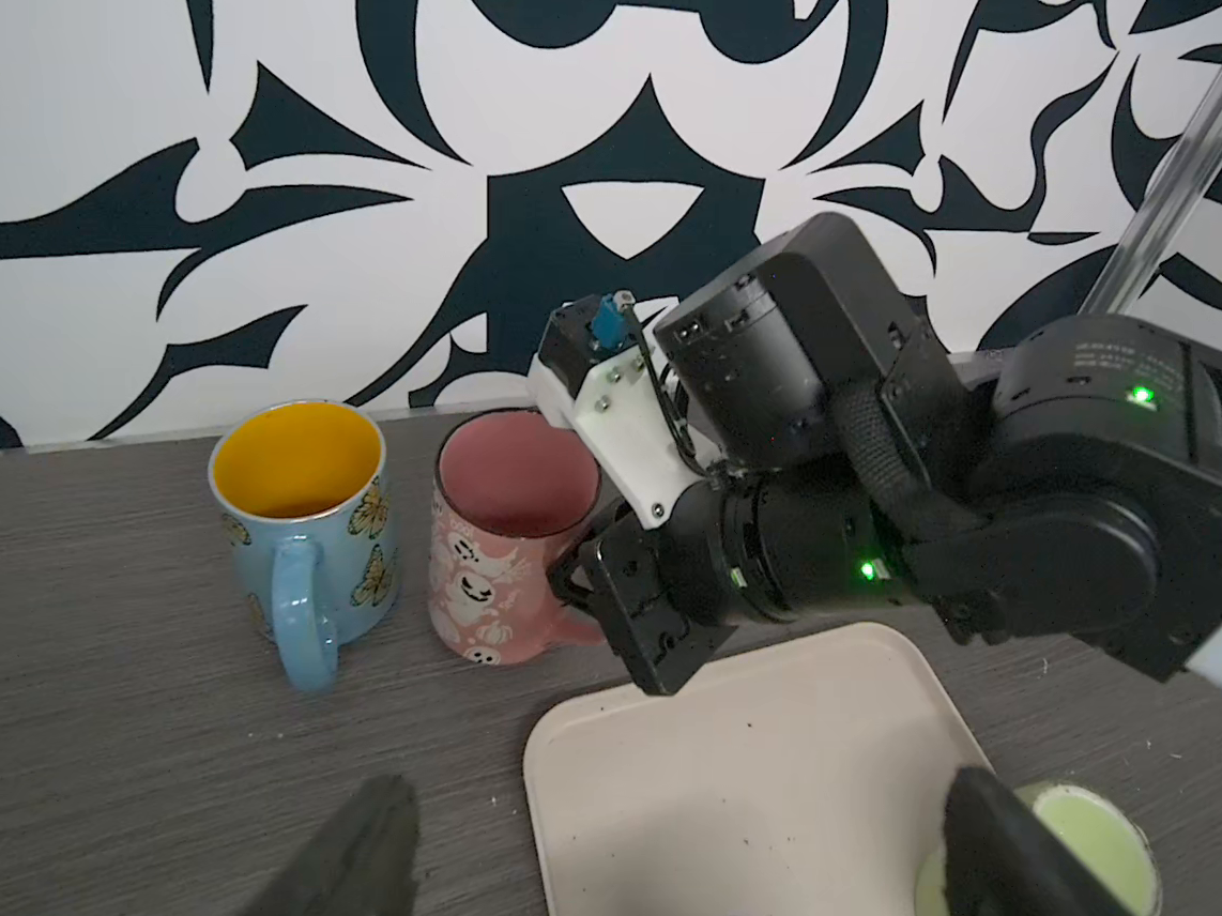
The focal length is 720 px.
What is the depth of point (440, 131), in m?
0.49
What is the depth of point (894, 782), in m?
0.43
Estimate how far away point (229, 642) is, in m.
0.42
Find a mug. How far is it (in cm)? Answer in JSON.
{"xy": [299, 470], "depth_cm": 41.4}
